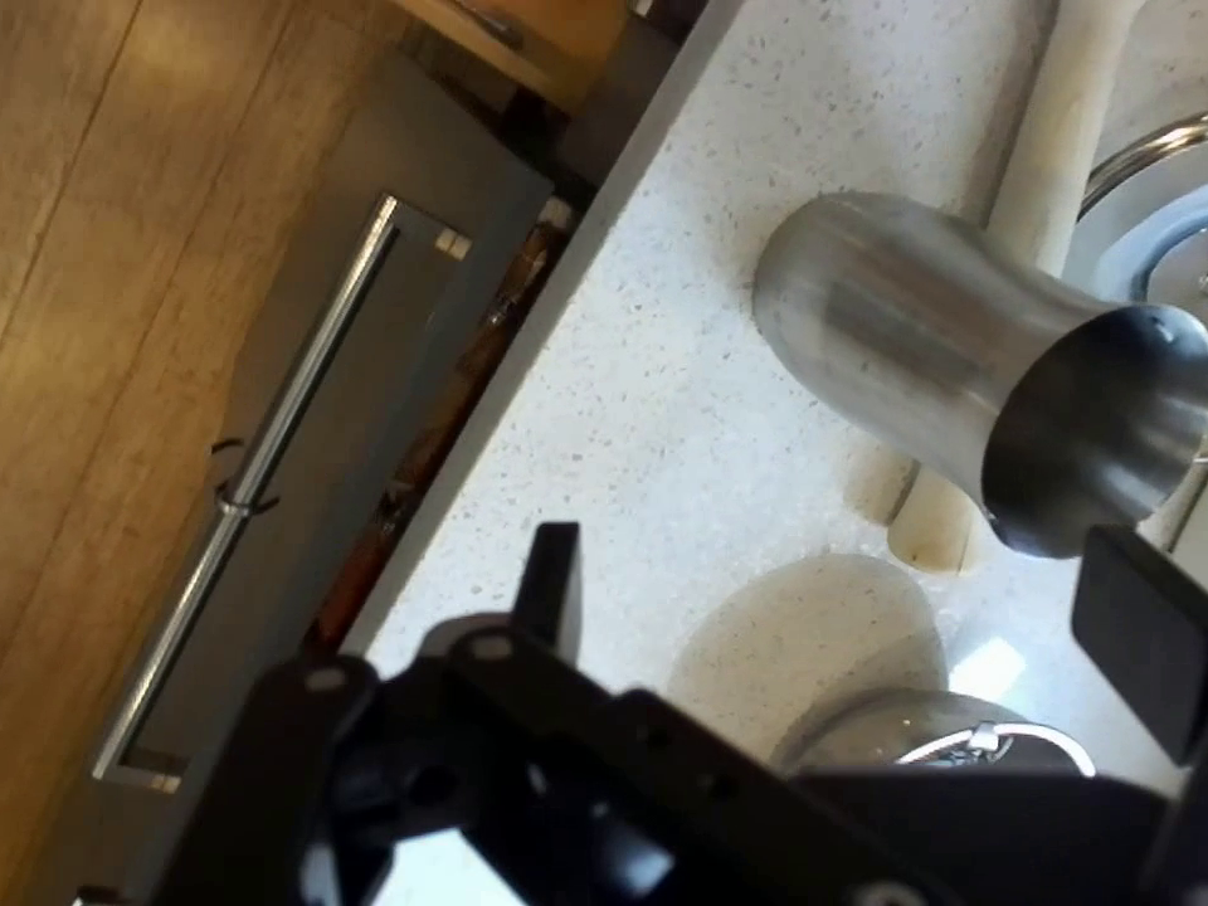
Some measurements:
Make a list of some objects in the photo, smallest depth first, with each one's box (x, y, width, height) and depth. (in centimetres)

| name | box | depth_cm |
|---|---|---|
| gray drawer | [25, 58, 526, 848] | 41.0 |
| wooden rolling pin | [888, 0, 257, 575] | 44.1 |
| metal bowl | [775, 690, 320, 86] | 46.6 |

